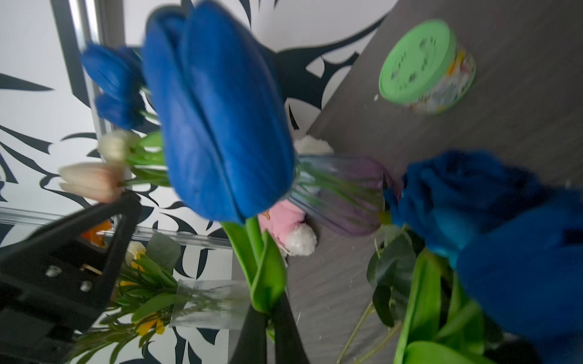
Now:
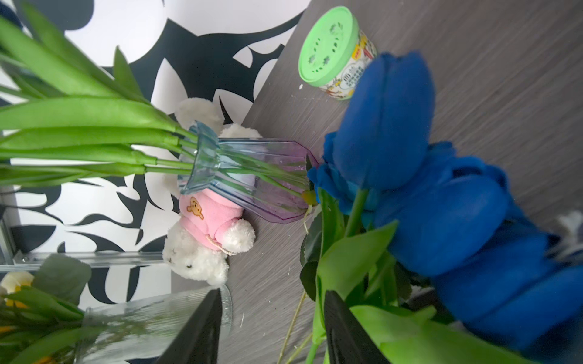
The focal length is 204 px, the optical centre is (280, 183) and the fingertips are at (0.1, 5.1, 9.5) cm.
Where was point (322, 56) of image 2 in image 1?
[407, 72]
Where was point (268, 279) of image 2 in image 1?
[328, 286]
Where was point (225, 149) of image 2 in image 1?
[306, 166]
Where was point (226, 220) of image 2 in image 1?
[290, 223]
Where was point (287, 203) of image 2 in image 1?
[357, 218]
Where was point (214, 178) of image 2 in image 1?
[293, 191]
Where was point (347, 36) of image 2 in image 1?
[441, 54]
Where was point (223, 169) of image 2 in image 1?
[301, 183]
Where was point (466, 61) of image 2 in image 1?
out of view
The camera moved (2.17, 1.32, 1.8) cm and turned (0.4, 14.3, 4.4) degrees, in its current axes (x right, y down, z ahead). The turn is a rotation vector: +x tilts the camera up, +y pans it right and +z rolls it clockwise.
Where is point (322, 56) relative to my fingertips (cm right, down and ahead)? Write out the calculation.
In image 1: (407, 72)
Lens distortion: small, but non-square pixels can throw off triangulation
Depth by eye ≈ 20.6 cm
Right of the camera ≈ 4.2 cm
Down from the camera ≈ -12.0 cm
From the fingertips = (right, down, depth) - fingertips = (4.2, -12.0, 20.6) - (0.1, 5.1, 9.5) = (4.1, -17.1, 11.1) cm
Between the fingers? no
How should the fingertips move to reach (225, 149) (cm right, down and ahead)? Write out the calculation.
In image 1: (306, 166)
Lens distortion: small
Corrected for the turn = (306, 166) rotated by (-0.4, -14.3, -4.4) degrees = (254, 167)
Shift in x = 254 - 225 = 29 px
Pixels from centre = 254 - 280 = -26 px
Depth = (focal length × move right - pixels from centre × move ahead) / shift = (204 × 2.17 - (-26) × 1.8) / 29 = (442.68 - (-46.8)) / 29 = 489.48 / 29 = 16.9 cm
Right of the camera ≈ -4.6 cm
Down from the camera ≈ -2.6 cm
From the fingertips = (right, down, depth) - fingertips = (-4.6, -2.6, 16.9) - (0.1, 5.1, 9.5) = (-4.7, -7.7, 7.4) cm
Between the fingers? no
